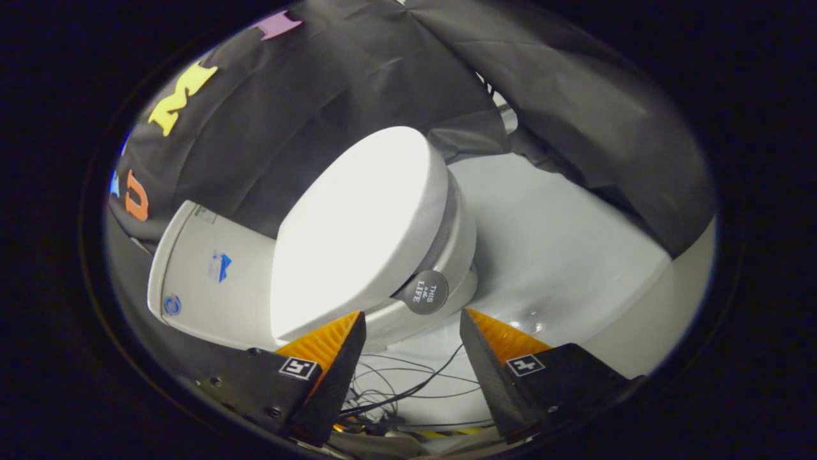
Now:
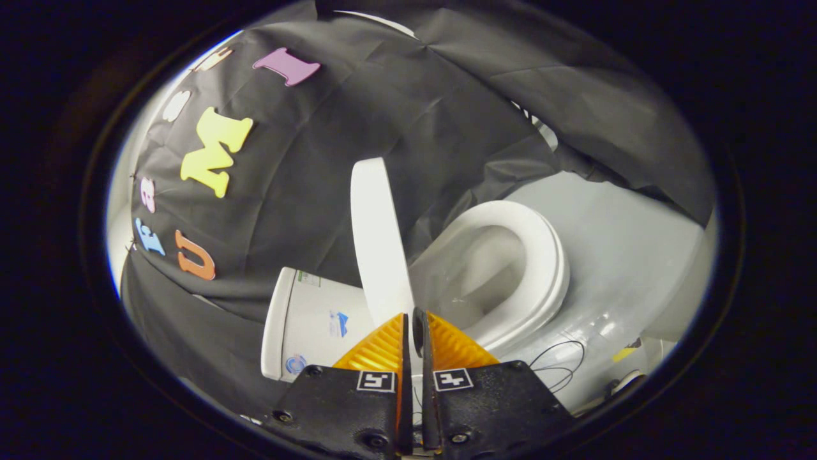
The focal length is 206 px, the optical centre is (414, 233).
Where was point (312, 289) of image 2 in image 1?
[204, 226]
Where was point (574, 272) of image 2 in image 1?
[494, 259]
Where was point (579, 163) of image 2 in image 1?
[533, 148]
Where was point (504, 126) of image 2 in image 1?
[459, 95]
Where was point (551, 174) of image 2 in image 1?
[498, 153]
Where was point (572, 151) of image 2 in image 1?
[530, 136]
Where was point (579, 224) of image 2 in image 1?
[513, 208]
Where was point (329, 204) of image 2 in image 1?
[256, 148]
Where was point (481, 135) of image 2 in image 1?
[432, 99]
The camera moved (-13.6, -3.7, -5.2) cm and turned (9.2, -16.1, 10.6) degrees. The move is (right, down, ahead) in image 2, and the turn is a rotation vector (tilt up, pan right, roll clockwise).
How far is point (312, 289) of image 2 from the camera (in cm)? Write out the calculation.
Match in image 1: (204, 226)
Lens distortion: too large to triangulate
Depth by eye ≈ 47.0 cm
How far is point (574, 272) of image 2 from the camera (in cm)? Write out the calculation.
Match in image 1: (494, 259)
Lens distortion: too large to triangulate
Depth by eye ≈ 50.4 cm
